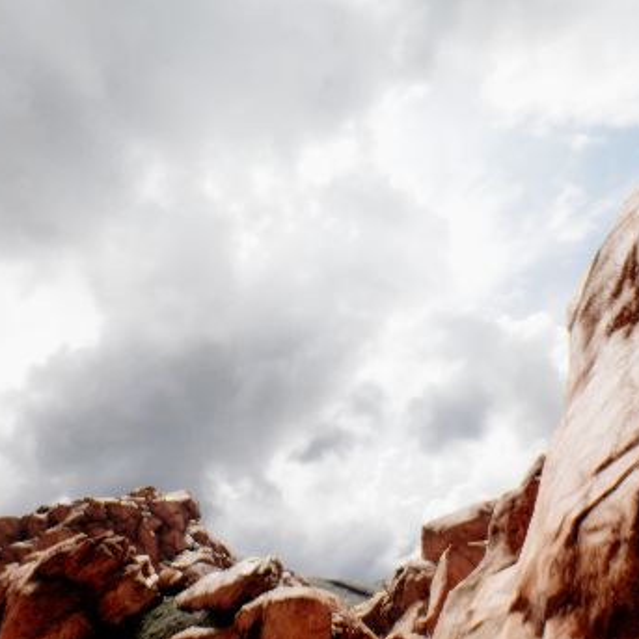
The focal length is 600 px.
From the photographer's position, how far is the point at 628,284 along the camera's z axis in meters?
11.9

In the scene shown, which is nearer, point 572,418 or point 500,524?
point 572,418

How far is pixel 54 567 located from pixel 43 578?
1578 millimetres

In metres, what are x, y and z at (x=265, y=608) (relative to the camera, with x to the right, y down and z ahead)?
(-3.44, 18.65, 39.71)

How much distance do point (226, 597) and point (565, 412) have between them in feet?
123

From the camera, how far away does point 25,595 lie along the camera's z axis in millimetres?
51087

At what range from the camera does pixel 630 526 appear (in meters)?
6.71

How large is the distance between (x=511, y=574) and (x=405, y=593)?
243 feet

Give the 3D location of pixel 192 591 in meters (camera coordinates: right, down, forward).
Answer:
(-9.54, 20.55, 46.55)

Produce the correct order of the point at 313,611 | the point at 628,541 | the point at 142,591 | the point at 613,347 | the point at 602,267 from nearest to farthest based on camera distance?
the point at 628,541, the point at 613,347, the point at 602,267, the point at 313,611, the point at 142,591

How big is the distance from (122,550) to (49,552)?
909 cm

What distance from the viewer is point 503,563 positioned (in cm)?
1820

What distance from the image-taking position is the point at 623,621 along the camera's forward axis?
20.8 feet

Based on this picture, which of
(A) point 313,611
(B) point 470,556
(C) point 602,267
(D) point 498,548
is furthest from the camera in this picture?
(B) point 470,556

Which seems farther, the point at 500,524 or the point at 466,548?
the point at 466,548

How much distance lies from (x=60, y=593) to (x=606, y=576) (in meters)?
55.1

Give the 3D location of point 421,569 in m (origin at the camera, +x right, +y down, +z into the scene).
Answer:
(13.34, 32.03, 78.16)

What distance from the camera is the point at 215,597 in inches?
1728

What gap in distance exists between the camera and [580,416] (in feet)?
35.4

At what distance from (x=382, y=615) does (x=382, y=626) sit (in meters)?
1.36

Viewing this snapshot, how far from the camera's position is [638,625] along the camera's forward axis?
6.14 m

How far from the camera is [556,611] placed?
742 cm

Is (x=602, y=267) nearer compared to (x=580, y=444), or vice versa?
(x=580, y=444)
